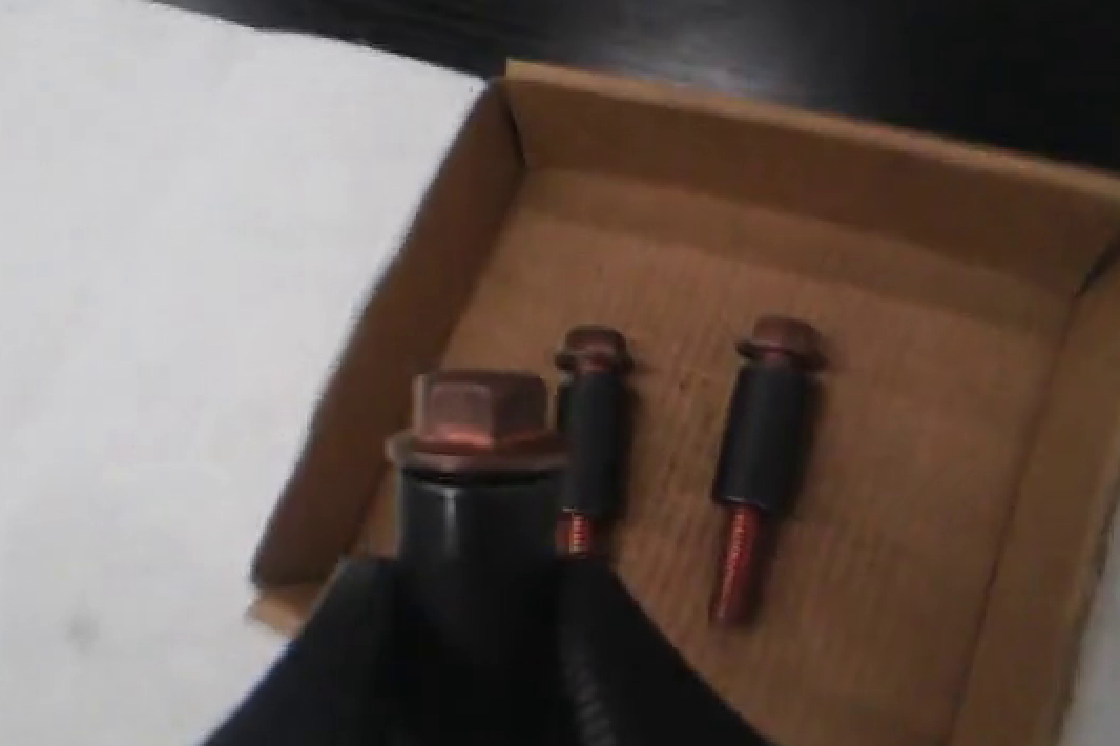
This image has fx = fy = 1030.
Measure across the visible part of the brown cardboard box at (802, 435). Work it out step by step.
True span ≈ 16.7 cm
Edges: (377, 288), (1101, 540)
Span in pixels = sqrt((1101 - 377)^2 + (540 - 288)^2) = 767 px
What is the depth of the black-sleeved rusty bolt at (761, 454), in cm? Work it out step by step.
True span ≈ 7.4 cm
Edges: (732, 625), (785, 319)
Span in pixels = sqrt((785 - 732)^2 + (625 - 319)^2) = 311 px
Depth = focal length * true span / span in pixels = 1030 * 7.4 / 311 = 24.5 cm
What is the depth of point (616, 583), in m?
0.109
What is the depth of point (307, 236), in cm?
31.0
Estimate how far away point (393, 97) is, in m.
0.319
